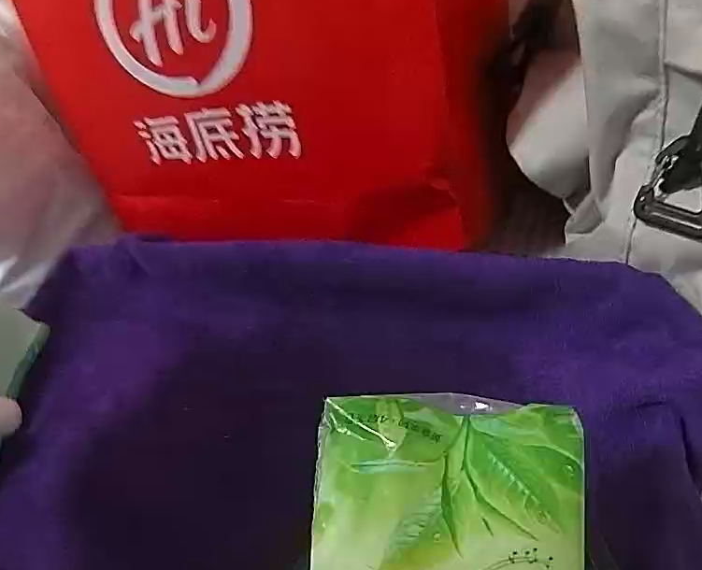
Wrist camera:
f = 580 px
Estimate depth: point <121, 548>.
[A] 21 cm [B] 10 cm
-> A
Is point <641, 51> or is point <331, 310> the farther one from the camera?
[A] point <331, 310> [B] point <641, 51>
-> A
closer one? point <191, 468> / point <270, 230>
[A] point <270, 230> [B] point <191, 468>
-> B
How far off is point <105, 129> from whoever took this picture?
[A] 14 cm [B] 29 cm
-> B
